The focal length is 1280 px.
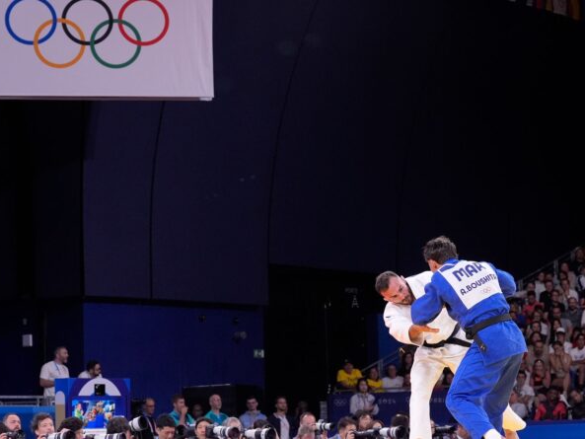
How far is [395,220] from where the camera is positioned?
29035 millimetres

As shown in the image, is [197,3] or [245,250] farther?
[245,250]

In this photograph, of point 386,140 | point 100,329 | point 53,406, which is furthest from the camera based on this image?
point 386,140

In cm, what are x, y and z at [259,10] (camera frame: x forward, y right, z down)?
(2467, -63, -403)

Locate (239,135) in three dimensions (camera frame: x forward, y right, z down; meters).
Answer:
(25.53, -1.06, -1.67)

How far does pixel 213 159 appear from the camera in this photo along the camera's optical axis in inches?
995

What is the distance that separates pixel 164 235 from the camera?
81.6 ft

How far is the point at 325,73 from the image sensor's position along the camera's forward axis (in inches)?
1039

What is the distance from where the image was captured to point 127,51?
65.6 ft

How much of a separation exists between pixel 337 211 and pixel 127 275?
5.58 meters

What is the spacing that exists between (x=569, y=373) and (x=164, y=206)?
8.30 meters

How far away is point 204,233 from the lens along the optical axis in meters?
25.5

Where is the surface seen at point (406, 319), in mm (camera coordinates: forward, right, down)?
(11754, 1054, 918)

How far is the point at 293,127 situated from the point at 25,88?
313 inches

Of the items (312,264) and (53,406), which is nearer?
(53,406)

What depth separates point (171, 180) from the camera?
2480cm

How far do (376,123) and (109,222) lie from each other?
6881 millimetres

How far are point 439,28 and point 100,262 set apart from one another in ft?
30.7

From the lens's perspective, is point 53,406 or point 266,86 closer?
point 53,406

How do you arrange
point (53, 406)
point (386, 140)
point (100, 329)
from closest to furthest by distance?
point (53, 406) < point (100, 329) < point (386, 140)

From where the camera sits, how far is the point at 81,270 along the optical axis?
23.6 m

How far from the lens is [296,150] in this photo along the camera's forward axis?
2659cm

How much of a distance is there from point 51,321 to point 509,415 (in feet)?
46.7
